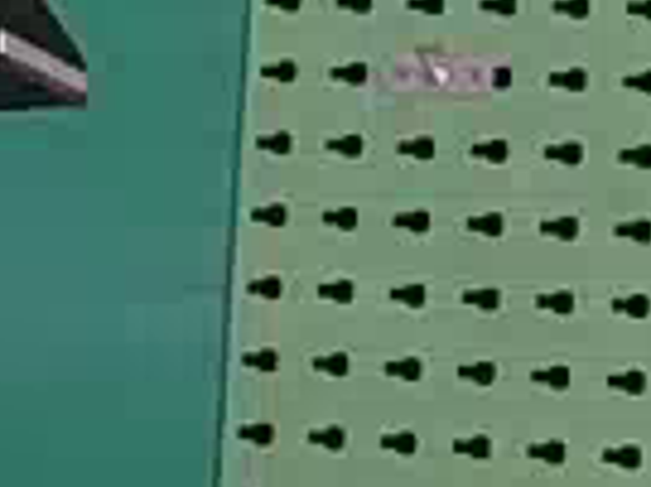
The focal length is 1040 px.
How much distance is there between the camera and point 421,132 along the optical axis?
2.439ft

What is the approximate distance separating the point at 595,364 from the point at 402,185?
0.18 m

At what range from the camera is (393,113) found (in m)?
0.75

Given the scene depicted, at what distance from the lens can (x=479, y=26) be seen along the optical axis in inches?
29.22

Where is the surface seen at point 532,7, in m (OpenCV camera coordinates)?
(0.147, -0.165, 0.733)

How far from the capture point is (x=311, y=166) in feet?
2.51

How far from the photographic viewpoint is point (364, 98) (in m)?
0.76

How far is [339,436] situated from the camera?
0.75m

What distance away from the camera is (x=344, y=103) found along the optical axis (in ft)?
2.51

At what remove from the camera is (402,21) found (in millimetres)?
759

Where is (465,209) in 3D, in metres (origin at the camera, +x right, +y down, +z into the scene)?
(0.099, -0.023, 0.728)

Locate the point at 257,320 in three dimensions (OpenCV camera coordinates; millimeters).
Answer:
(-44, 56, 760)

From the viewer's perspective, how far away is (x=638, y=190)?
69.5 cm
